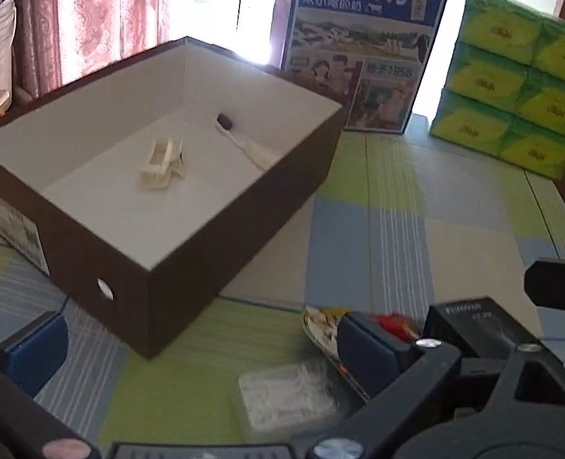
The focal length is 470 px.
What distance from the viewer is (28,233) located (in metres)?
0.375

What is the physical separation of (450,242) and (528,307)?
0.135m

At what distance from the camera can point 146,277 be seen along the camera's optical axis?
30.1 centimetres

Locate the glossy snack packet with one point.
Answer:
[322, 328]

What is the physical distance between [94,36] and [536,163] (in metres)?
1.519

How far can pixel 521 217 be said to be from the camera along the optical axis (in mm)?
644

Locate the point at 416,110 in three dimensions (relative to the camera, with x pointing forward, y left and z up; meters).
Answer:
(0.812, -0.252, 0.214)

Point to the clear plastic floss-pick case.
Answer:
(285, 397)

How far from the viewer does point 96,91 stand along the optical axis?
1.652ft

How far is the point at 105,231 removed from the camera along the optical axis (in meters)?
0.474

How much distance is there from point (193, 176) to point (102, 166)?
0.384 ft

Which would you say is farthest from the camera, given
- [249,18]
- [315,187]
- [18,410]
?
[249,18]

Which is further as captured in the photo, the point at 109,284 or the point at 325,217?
the point at 325,217

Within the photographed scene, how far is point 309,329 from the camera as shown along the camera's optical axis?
15.44 inches

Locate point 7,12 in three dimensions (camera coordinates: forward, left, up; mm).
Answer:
(1222, 891, 724)

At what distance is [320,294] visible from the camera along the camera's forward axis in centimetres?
47.8

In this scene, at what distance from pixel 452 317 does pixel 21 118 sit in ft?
1.567

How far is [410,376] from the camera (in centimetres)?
8.6

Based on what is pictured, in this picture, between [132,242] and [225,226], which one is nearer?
[225,226]
